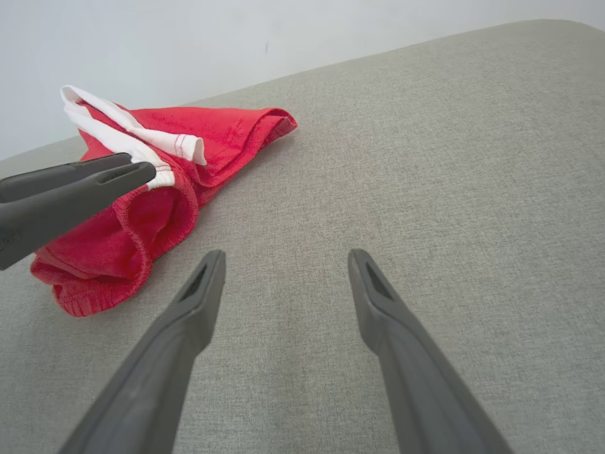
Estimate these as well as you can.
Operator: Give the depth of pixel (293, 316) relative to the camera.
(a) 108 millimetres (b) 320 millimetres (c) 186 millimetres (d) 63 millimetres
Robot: c
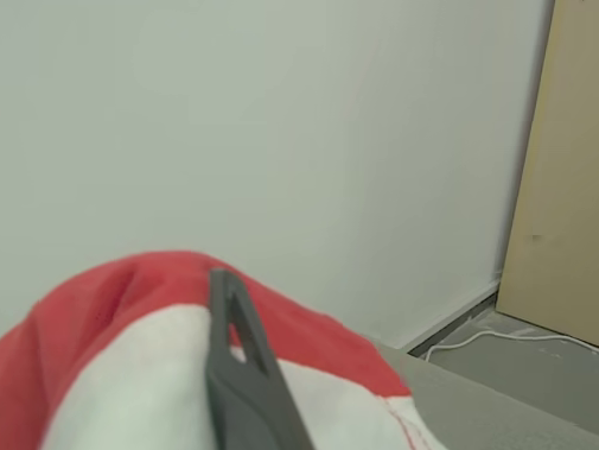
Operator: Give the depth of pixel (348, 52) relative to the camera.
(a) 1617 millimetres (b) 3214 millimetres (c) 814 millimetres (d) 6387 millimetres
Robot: c
